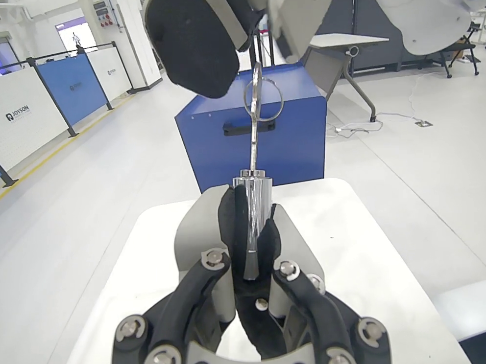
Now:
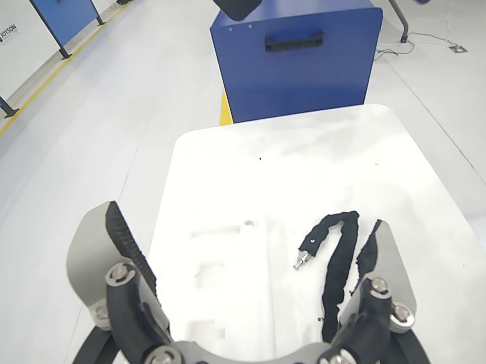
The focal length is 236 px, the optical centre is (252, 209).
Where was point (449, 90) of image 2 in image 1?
[419, 159]
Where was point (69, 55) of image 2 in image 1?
[76, 134]
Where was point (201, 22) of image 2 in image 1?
hidden
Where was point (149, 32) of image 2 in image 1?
[151, 117]
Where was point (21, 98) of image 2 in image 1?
[23, 170]
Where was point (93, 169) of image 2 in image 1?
[76, 239]
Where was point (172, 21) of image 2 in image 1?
[172, 108]
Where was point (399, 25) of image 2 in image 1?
[366, 107]
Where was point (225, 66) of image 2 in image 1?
[190, 148]
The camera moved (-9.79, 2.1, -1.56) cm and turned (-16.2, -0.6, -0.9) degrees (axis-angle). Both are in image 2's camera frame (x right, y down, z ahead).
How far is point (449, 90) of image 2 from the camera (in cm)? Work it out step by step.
Match in image 1: (419, 159)
Lens distortion: too large to triangulate
Estimated depth ≈ 155.9 cm
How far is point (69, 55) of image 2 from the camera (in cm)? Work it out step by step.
Match in image 1: (76, 134)
Lens distortion: too large to triangulate
Estimated depth ≈ 328.1 cm
